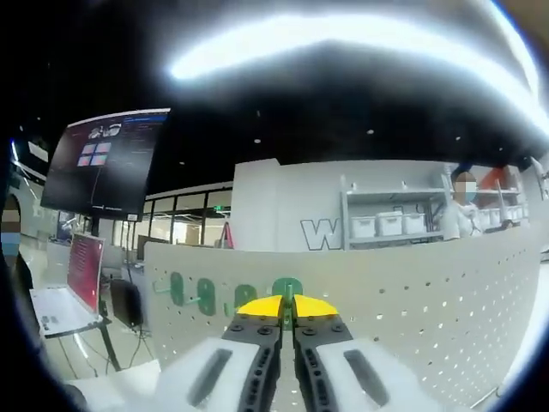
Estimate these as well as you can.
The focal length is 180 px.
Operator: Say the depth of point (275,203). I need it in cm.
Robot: 278.0
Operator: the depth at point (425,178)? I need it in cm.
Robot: 233.8
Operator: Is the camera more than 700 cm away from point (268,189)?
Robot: nope
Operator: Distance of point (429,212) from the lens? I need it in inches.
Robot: 87.4
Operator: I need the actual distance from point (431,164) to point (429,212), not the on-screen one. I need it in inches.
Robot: 35.5
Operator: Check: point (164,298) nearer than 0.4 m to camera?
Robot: yep
